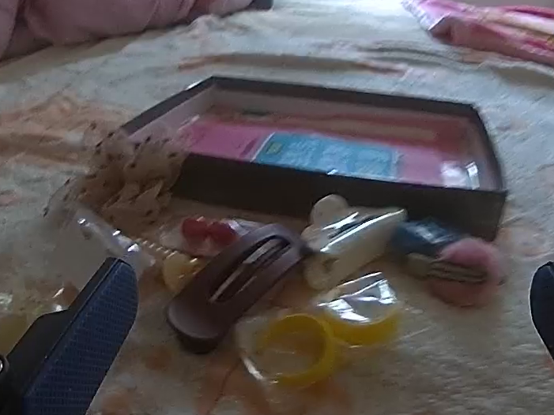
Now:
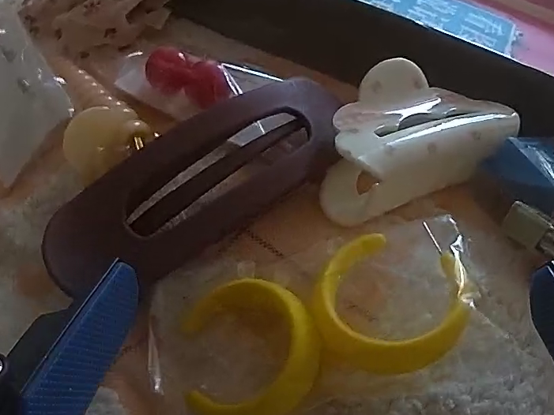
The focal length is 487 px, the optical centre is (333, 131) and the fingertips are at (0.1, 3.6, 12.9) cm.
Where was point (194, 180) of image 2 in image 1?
[236, 280]
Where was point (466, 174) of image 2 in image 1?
[382, 249]
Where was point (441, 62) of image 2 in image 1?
[351, 191]
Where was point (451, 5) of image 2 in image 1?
[347, 147]
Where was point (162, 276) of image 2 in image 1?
[239, 326]
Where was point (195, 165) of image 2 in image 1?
[232, 274]
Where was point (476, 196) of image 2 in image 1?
[389, 258]
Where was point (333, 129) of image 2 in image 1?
[303, 242]
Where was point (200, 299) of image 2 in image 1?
[266, 330]
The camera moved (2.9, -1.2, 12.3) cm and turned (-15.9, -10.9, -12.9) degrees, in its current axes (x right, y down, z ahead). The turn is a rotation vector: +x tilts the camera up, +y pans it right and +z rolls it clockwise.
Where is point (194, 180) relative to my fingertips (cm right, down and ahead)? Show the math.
Match in image 1: (236, 280)
Lens distortion: small
With the camera's turn undone = (236, 280) rotated by (15.9, 10.9, 12.9) degrees = (318, 126)
Shift in x = 318 - 194 = 124 px
Pixels from centre = 318 - 333 = -15 px
Depth = (focal length · move right - pixels from centre · move ahead) / shift = (487 · 2.9 - (-15) · 12.3) / 124 = (1412.3 - (-184.5)) / 124 = 1596.8 / 124 = 12.9 cm
Right of the camera = (x - centre x) · depth / focal length = (194 - 333) · 12.9 / 487 = -3.7 cm
Down from the camera = (y - centre y) · depth / focal length = (180 - 131) · 12.9 / 487 = 1.3 cm
Offset = (right, down, depth) - fingertips = (-3.7, 1.3, 12.9) - (0.1, 3.6, 12.9) = (-3.8, -2.3, 0.0) cm
Between the fingers? no
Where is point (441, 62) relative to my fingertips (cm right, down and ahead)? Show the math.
Match in image 1: (351, 191)
Lens distortion: small
With the camera's turn undone = (351, 191) rotated by (15.9, 10.9, 12.9) degrees = (447, 69)
Shift in y = 69 - 62 = 7 px, too small to triangulate
Estimated depth ≈ 19.0 cm
Right of the camera = (x - centre x) · depth / focal length = (441 - 333) · 19.0 / 487 = 4.2 cm
Down from the camera = (y - centre y) · depth / focal length = (62 - 131) · 19.0 / 487 = -2.7 cm
Offset = (right, down, depth) - fingertips = (4.2, -2.7, 19.0) - (0.1, 3.6, 12.9) = (4.1, -6.3, 6.1) cm
Between the fingers? no
